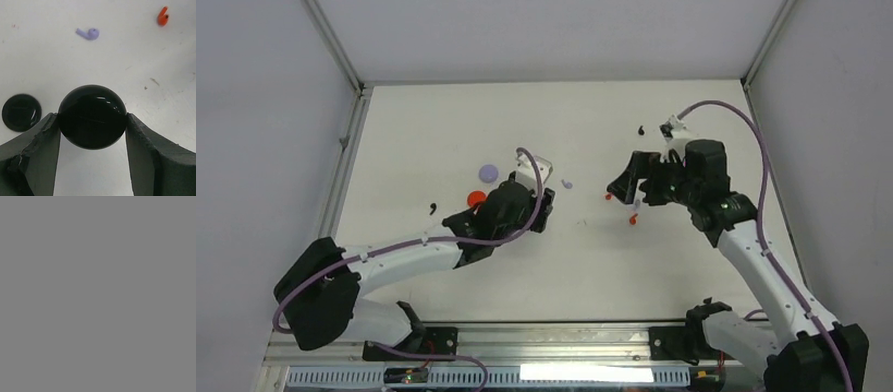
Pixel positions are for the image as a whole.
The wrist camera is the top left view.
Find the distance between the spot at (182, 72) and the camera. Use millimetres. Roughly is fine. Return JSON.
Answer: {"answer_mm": 275}
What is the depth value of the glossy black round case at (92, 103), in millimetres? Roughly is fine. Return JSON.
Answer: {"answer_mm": 127}
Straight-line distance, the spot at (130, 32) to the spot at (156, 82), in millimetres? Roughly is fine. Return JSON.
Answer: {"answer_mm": 81}
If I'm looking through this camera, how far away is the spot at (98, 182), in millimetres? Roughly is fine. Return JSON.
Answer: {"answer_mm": 245}
